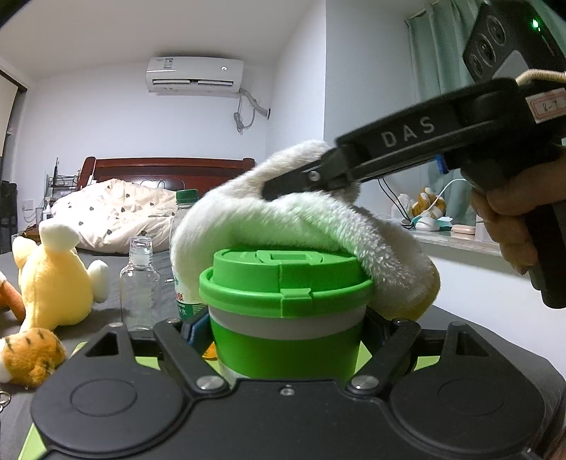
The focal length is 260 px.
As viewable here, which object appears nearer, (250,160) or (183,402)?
(183,402)

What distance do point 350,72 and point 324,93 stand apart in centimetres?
20.0

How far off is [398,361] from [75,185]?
2.38 metres

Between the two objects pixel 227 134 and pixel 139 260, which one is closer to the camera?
pixel 139 260

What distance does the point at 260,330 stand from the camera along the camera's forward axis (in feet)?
0.30

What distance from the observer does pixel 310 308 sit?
3.54 inches

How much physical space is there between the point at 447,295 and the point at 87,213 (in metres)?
1.28

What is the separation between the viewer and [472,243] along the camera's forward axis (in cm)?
39.1

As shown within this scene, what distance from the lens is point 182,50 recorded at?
5.318 feet

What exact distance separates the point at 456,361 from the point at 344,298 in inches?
1.84

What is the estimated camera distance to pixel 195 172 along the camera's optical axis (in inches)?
74.85

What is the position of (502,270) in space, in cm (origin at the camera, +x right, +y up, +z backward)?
(36.6, -4.7, -33.8)

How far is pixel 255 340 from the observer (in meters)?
0.09

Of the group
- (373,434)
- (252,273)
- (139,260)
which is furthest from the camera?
(139,260)

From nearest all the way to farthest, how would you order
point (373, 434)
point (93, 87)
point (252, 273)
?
point (373, 434), point (252, 273), point (93, 87)

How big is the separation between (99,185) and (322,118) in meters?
1.18

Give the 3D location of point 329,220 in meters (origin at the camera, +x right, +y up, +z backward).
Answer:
(0.018, 0.010, -0.116)

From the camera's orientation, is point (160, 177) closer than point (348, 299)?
No

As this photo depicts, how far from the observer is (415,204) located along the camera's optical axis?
1.03m

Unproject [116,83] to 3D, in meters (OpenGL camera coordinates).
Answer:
(-1.505, 1.396, -1.605)

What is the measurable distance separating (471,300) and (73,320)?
0.69 metres

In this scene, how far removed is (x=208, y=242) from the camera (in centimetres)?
12.9

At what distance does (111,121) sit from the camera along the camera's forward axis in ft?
5.46
